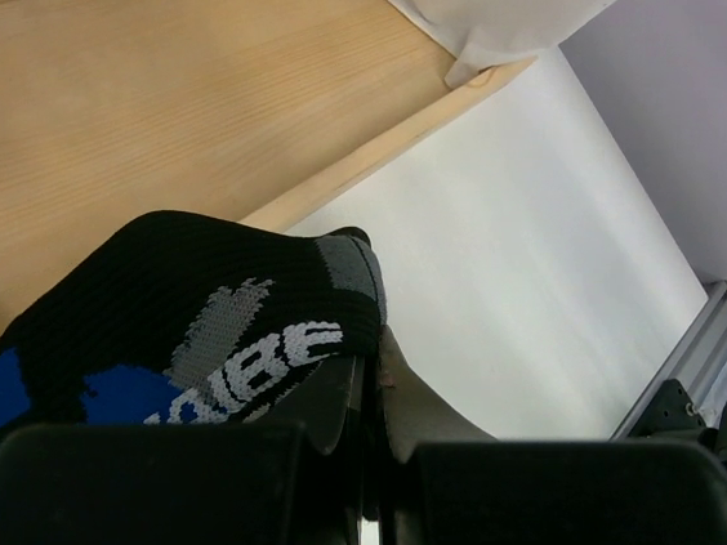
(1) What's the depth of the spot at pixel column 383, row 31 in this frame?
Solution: 48.3 cm, roughly.
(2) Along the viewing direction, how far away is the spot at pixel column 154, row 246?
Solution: Roughly 15.6 cm.
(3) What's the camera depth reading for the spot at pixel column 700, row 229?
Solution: 64.6 cm from the camera.
